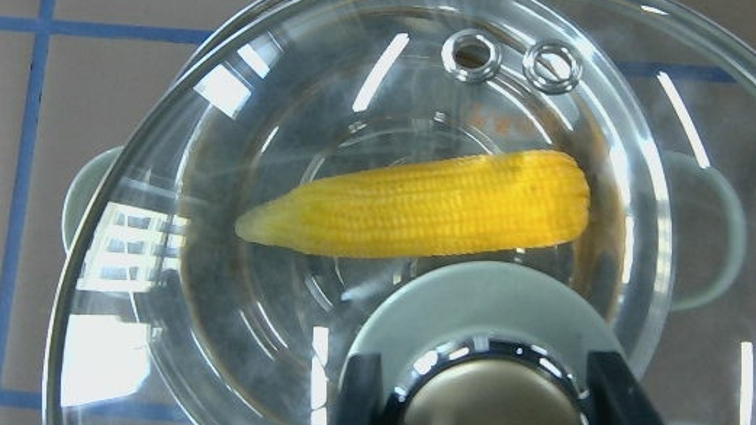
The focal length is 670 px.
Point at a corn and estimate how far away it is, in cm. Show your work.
Location: (521, 199)
Edges: (235, 226), (588, 193)
Size in pixels = √((588 − 235)² + (226 − 193)²) = 355 px
True size ≈ 13.6 cm
Distance from the camera = focal length × true size ÷ size in pixels = 670 × 13.6 ÷ 355 = 25.7 cm
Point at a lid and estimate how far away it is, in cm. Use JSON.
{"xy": [730, 257], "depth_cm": 26.3}
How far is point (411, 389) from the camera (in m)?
0.145
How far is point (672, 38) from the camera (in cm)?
21.3
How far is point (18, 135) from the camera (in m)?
0.439
